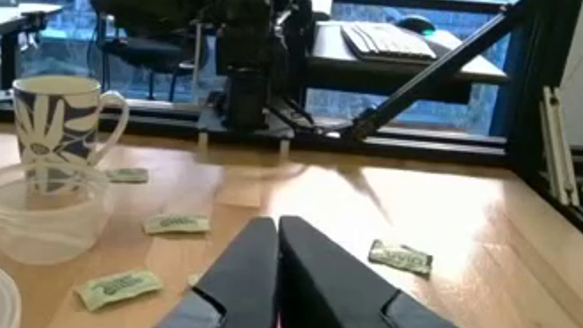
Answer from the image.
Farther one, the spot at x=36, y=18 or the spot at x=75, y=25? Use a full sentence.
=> Comparing the spot at x=75, y=25 and the spot at x=36, y=18, the more distant object is the spot at x=75, y=25.
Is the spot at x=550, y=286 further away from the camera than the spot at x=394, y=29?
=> no
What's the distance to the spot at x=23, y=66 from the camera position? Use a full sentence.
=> The distance between the lens and the spot at x=23, y=66 is 2.32 metres.
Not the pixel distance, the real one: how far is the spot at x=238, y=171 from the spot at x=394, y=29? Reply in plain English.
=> Straight-line distance, the spot at x=238, y=171 to the spot at x=394, y=29: 0.83 metres.
